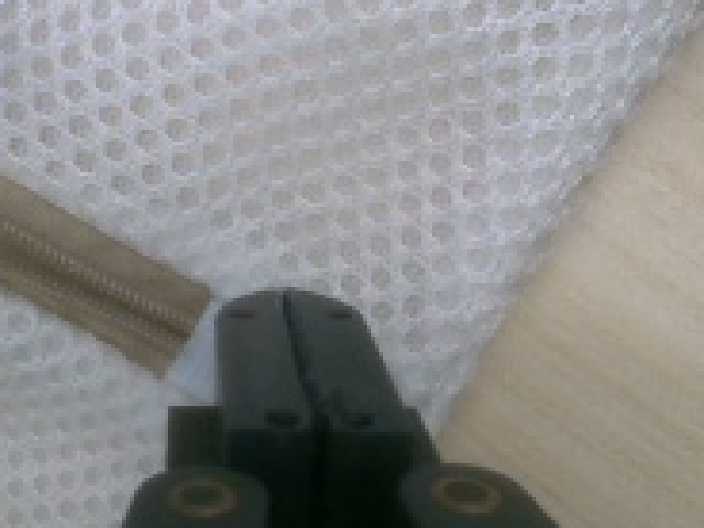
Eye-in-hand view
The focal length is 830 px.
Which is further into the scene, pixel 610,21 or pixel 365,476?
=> Pixel 610,21
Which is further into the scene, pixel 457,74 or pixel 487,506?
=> Pixel 457,74
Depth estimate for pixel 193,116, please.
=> 4.3 inches
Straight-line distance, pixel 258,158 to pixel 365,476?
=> 2.1 inches
